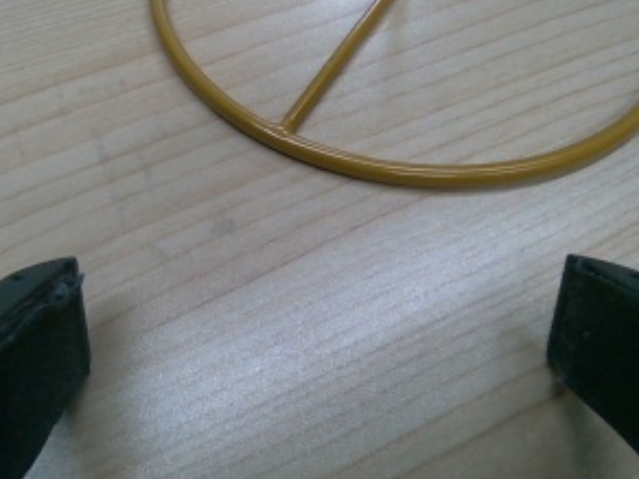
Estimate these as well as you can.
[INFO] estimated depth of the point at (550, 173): 14.1 cm
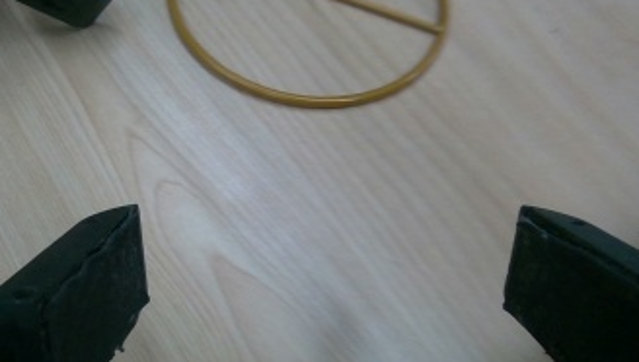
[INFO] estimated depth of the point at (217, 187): 19.5 cm
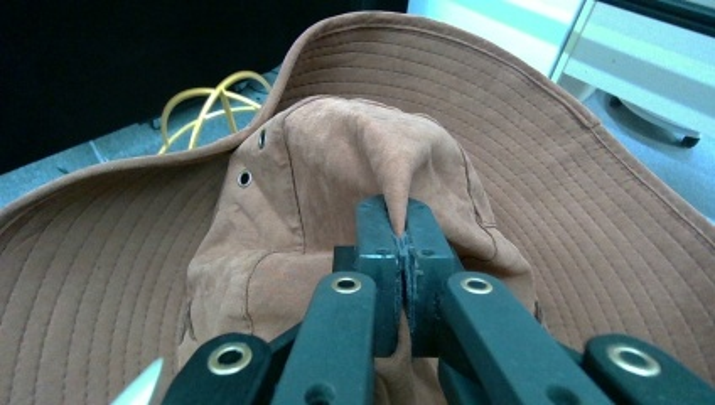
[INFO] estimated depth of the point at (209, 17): 127.7 cm
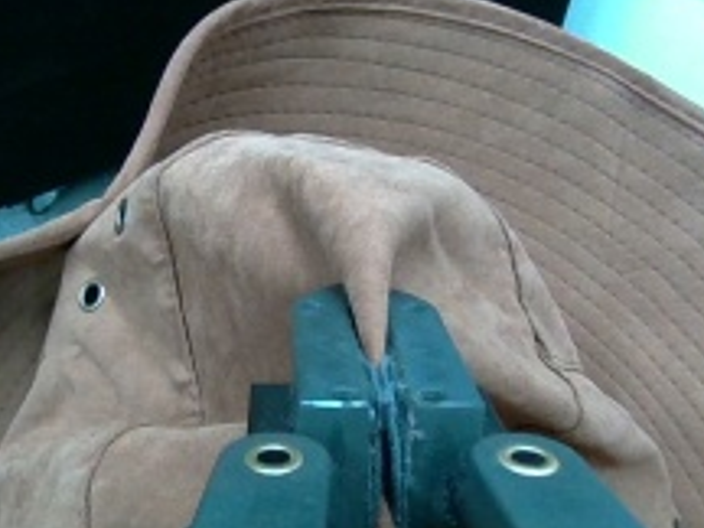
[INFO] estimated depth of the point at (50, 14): 112.5 cm
